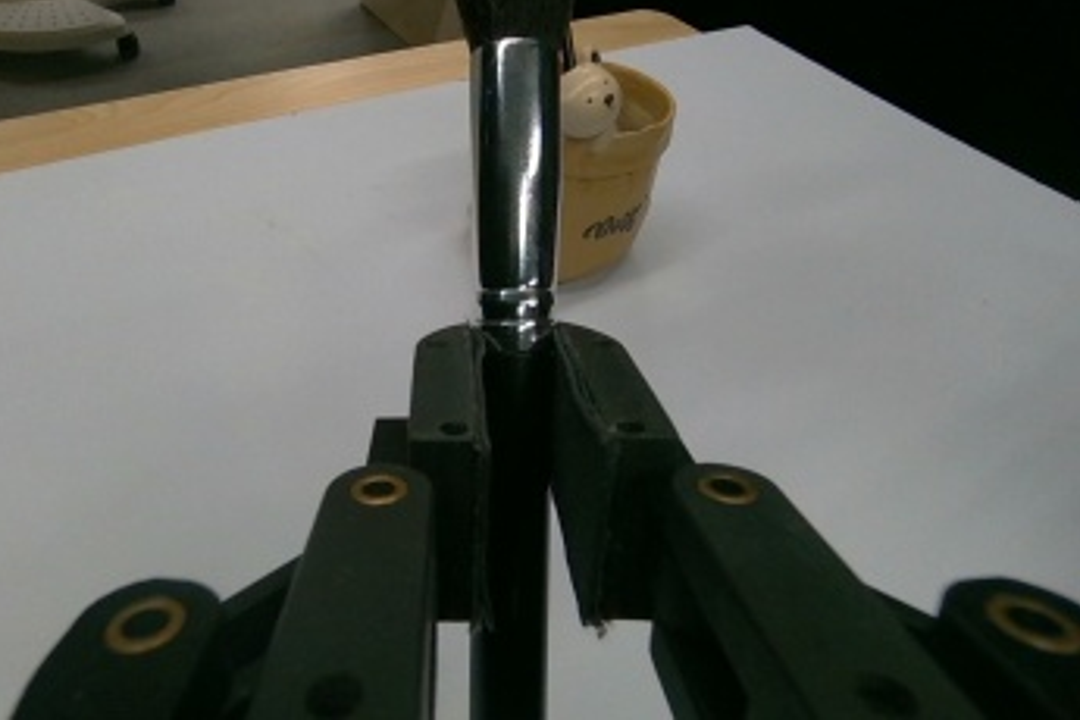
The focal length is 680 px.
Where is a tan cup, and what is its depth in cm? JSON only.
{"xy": [608, 164], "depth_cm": 27.7}
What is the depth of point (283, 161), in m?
0.379
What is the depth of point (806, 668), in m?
0.048
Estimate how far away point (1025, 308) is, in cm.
33.9
